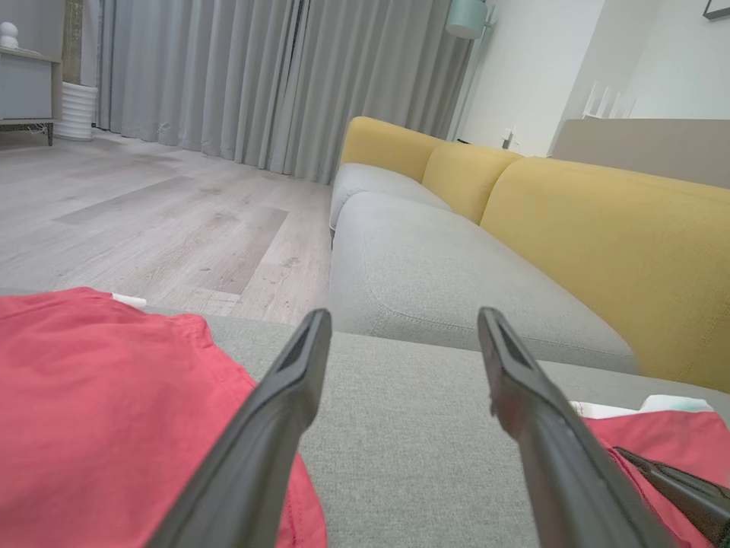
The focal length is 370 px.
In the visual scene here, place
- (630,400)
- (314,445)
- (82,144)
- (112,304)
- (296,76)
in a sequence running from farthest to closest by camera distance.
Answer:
1. (296,76)
2. (82,144)
3. (630,400)
4. (112,304)
5. (314,445)

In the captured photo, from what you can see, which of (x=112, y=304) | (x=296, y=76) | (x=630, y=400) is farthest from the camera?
(x=296, y=76)

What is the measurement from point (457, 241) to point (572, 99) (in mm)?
1229

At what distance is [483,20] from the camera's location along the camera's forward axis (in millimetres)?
2681

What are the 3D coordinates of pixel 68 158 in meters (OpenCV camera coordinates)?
(-1.617, -0.628, 2.161)

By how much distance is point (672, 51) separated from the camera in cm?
142.6

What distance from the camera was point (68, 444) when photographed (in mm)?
159

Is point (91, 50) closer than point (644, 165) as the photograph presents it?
No

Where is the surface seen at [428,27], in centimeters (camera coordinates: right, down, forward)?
(54.1, -209.5, 317.1)

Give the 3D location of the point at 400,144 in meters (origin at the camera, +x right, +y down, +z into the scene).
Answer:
(0.253, -0.909, 2.644)

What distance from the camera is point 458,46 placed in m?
3.23

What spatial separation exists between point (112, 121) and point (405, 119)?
2445 mm

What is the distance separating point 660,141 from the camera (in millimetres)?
1125

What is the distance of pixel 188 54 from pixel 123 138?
849 mm

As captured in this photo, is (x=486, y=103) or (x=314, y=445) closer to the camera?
(x=314, y=445)

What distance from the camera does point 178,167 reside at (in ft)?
8.61

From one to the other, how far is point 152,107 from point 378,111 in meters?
1.87

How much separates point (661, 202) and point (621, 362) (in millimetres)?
384

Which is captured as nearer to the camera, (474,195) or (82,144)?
(474,195)

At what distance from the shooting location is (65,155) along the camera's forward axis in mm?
2233

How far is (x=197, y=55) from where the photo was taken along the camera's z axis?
314.5 centimetres

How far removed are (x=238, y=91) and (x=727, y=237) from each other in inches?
136.89

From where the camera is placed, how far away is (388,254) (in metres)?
0.77
